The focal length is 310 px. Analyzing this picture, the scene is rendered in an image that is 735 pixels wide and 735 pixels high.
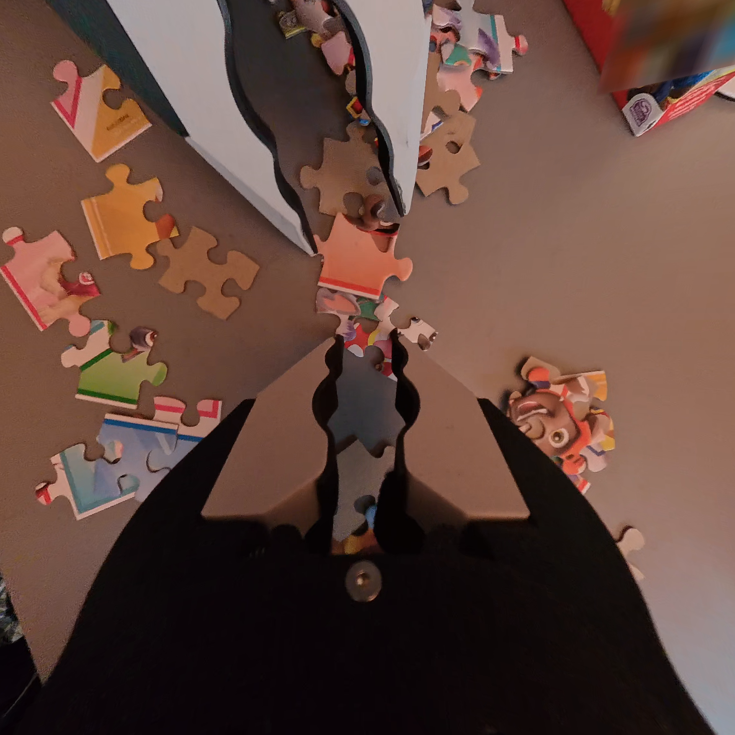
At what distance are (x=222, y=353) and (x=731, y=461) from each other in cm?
26.6

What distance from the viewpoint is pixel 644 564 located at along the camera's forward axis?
0.515 ft

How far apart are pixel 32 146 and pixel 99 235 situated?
0.183ft

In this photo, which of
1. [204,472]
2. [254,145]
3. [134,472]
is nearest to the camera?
[204,472]

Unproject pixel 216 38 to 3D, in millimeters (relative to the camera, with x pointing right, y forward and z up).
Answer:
(-41, 83, 88)

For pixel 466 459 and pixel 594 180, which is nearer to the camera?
pixel 466 459

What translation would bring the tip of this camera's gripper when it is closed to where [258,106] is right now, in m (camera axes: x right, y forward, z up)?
(-0.056, 0.005, 0.118)

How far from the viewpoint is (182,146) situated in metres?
0.155

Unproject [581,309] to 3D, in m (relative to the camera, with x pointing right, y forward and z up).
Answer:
(0.110, 0.159, 0.030)

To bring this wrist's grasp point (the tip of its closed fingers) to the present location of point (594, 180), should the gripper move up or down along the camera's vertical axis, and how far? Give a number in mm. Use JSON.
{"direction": "up", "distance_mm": 83}

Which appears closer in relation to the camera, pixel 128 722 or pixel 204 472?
pixel 128 722

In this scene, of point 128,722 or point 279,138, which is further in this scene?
point 279,138

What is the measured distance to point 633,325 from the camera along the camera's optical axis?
0.160m

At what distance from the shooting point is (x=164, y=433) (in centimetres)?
15.0

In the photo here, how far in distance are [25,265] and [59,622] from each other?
17.4 cm

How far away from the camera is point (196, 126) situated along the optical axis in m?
0.097

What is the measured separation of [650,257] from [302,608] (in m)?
0.216

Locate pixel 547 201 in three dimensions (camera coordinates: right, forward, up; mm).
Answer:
(94, 160, 86)

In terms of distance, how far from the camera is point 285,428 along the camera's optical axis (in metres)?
0.083

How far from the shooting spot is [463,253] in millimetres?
159

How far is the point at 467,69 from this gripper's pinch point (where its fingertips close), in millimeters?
146

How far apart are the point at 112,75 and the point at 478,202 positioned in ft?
0.641

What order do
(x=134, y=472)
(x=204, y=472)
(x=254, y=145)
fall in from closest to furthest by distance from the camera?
(x=204, y=472), (x=254, y=145), (x=134, y=472)

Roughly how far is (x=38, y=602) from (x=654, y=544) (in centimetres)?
30.5

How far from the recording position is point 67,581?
14.8 centimetres

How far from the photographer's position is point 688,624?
0.157 m

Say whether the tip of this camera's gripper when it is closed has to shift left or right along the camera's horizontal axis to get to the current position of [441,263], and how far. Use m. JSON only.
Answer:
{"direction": "right", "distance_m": 0.038}
